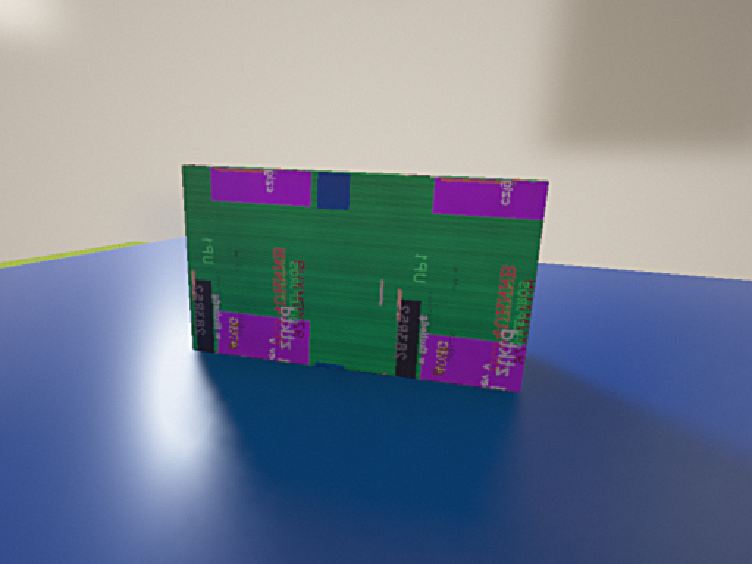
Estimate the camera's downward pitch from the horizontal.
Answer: 13°.
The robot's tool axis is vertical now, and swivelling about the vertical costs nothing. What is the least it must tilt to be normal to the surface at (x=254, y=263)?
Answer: 90°.
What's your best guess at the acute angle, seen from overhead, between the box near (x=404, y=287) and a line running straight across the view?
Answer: 11°.
